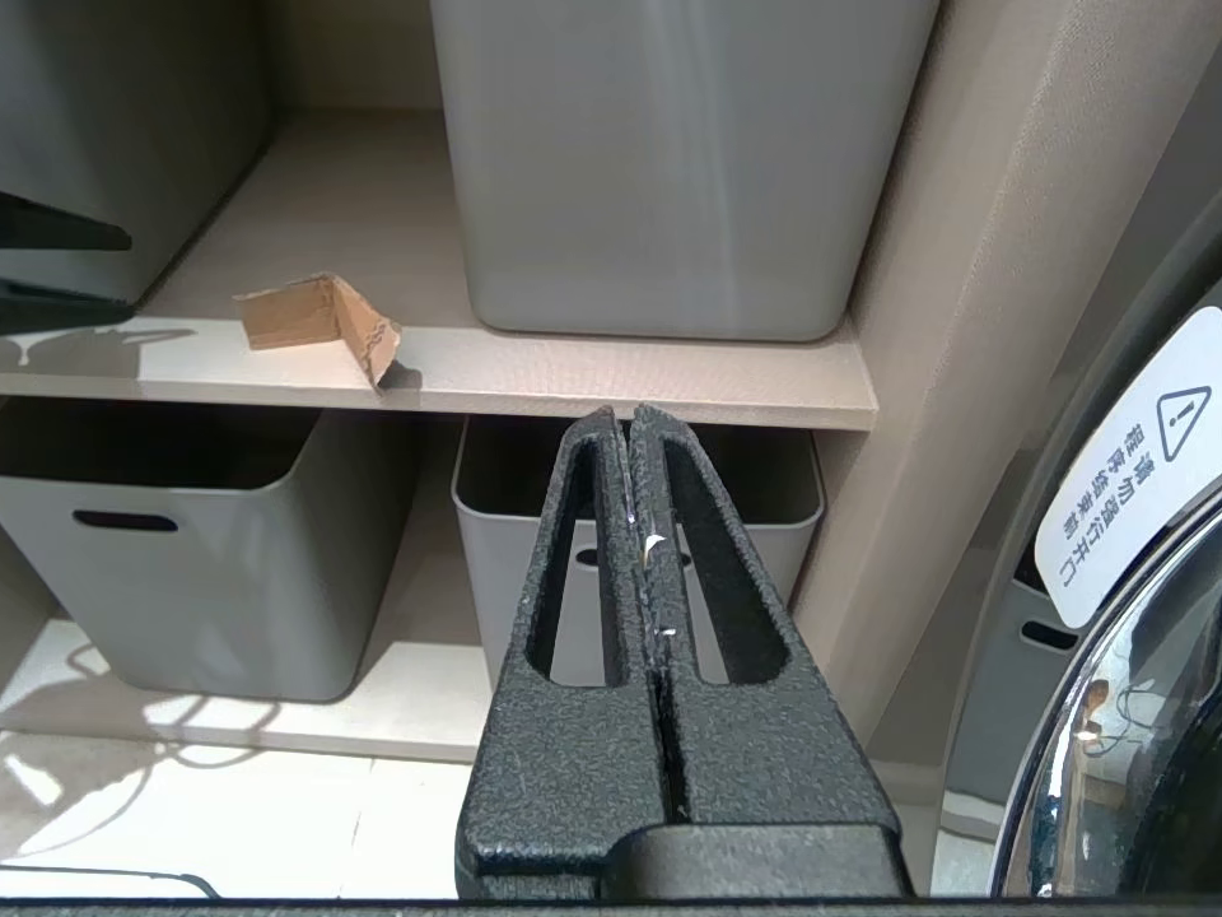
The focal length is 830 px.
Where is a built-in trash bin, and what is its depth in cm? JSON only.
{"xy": [201, 517], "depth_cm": 59.3}
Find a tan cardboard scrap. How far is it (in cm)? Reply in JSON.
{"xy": [315, 310], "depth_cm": 52.3}
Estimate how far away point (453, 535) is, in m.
0.914
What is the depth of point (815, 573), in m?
0.594
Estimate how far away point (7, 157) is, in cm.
45.0
